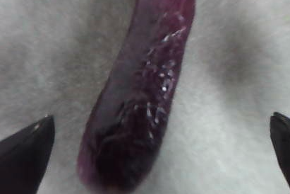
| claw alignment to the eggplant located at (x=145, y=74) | Left: 10 mm, up: 6 mm. |
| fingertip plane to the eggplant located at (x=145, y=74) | 40 mm. |
